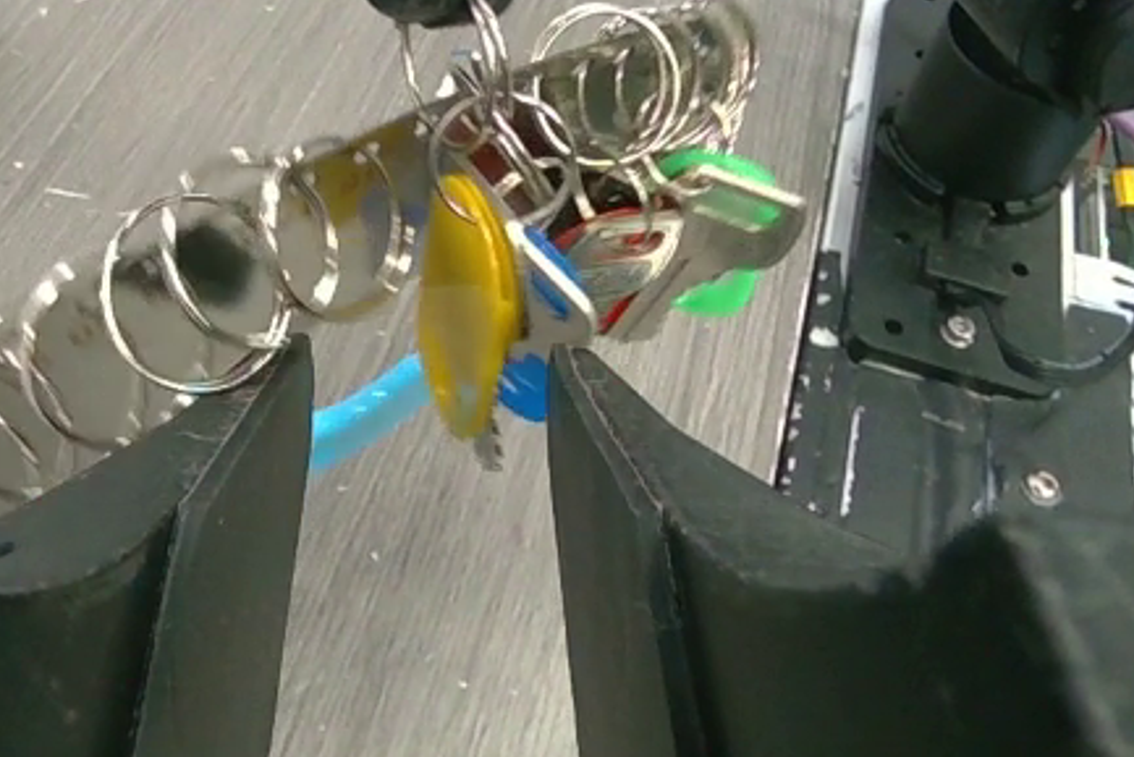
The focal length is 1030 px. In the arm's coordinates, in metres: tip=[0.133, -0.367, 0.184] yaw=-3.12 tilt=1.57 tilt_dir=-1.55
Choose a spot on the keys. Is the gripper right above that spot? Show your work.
Keys: at (611, 252)
Spot straight below the gripper: (425, 359)
Offset right in the image ≈ 0.028 m
Offset up in the image ≈ 0.016 m
Image right, in the arm's axes = (cos(yaw), sin(yaw)) = (cos(-3.12), sin(-3.12)) = (-1.000, -0.022)
Image up, in the arm's axes = (-sin(yaw), cos(yaw)) = (0.022, -1.000)
Move = offset right * image right + offset up * image up = 0.028 * (-1.000, -0.022) + 0.016 * (0.022, -1.000) = (-0.028, -0.017) m
New position = tip + move = (0.133, -0.367) + (-0.028, -0.017) = (0.105, -0.384) m
Length of the move = sqrt((-0.028)^2 + (-0.017)^2) = 0.033 m
Lined up (within 0.02 m)? 0.033 >= 0.02, so no
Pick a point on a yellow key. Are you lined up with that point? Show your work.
Yellow key: at (467, 305)
Spot straight below the gripper: (425, 359)
Offset right in the image ≈ 0.006 m
Offset up in the image ≈ 0.000 m
Image right, in the arm's axes = (cos(yaw), sin(yaw)) = (cos(-3.12), sin(-3.12)) = (-1.000, -0.022)
Image up, in the arm's axes = (-sin(yaw), cos(yaw)) = (0.022, -1.000)
Move = offset right * image right + offset up * image up = 0.006 * (-1.000, -0.022) + 0.000 * (0.022, -1.000) = (-0.006, 0.000) m
New position = tip + move = (0.133, -0.367) + (-0.006, 0.000) = (0.127, -0.367) m
Length of the move = sqrt((-0.006)^2 + 0.000^2) = 0.006 m
Lined up (within 0.02 m)? 0.006 < 0.02, so yes
